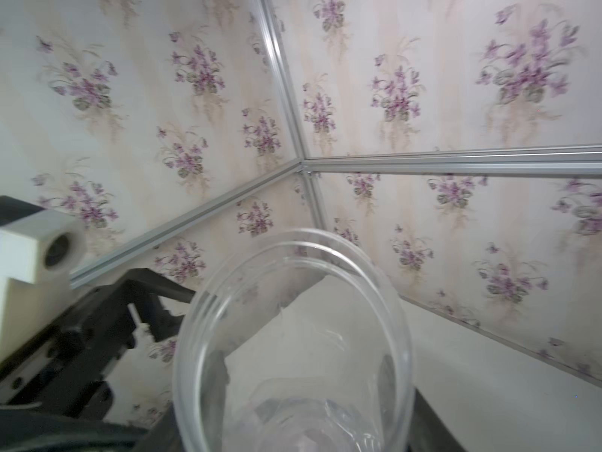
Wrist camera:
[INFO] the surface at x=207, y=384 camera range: 83 mm.
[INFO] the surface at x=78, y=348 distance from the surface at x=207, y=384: 140 mm.
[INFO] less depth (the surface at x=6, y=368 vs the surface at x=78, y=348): The surface at x=6, y=368.
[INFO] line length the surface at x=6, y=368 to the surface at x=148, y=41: 602 mm.
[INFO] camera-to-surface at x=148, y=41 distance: 527 mm.
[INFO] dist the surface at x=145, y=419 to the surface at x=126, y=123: 679 mm.
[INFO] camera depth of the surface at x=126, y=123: 532 mm.
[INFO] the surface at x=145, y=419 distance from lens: 661 mm.
